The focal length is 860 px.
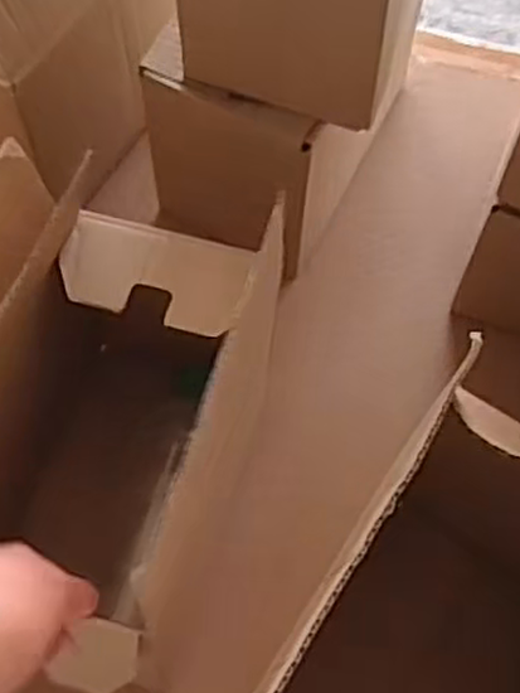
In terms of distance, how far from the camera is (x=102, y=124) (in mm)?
697

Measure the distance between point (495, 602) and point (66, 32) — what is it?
477mm

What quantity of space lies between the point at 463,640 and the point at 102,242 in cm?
33.9

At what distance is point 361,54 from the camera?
51.3cm

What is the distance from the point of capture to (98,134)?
0.699 m

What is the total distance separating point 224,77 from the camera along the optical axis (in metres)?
0.568

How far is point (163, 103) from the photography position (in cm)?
60.6

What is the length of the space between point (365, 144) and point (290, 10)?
0.257 m

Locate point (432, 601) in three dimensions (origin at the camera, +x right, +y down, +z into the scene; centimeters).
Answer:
(11.2, 16.8, 56.7)

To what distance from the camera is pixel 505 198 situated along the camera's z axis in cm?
57.0

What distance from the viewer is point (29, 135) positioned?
0.612 m

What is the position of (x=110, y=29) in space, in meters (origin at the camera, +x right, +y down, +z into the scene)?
(-0.111, -0.232, 0.641)

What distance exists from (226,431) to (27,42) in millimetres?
291

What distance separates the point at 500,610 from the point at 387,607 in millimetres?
71

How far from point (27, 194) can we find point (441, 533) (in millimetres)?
340

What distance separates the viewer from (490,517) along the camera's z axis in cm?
56.8

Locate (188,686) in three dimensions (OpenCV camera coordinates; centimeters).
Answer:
(-4.6, 21.6, 53.7)

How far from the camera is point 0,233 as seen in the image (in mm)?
479
